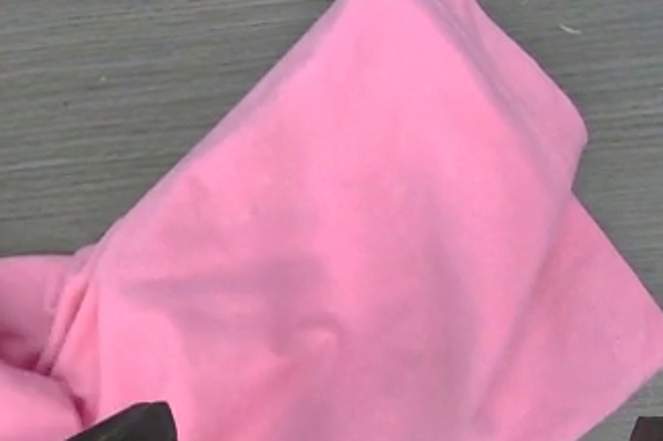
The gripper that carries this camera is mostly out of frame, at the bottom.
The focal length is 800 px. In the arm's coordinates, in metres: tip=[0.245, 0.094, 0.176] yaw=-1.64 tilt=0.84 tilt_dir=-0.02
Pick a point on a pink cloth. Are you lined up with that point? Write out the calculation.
Pink cloth: at (378, 313)
Where the gripper would land, going straight down: (425, 371)
Gap right in the picture ≈ -0.017 m
Gap up in the picture ≈ 0.020 m
Picture right, in the arm's axes = (cos(yaw), sin(yaw)) = (cos(-1.64), sin(-1.64)) = (-0.069, -0.998)
Picture up, in the arm's axes = (-sin(yaw), cos(yaw)) = (0.998, -0.069)
Move = gap right * picture right + gap up * picture up = -0.017 * (-0.069, -0.998) + 0.020 * (0.998, -0.069) = (0.021, 0.016) m
Target = tip + move = (0.245, 0.094) + (0.021, 0.016) = (0.266, 0.110) m
Distance to move = sqrt(0.021^2 + 0.016^2) = 0.026 m
Lined up (within 0.02 m)? 0.026 >= 0.02, so no
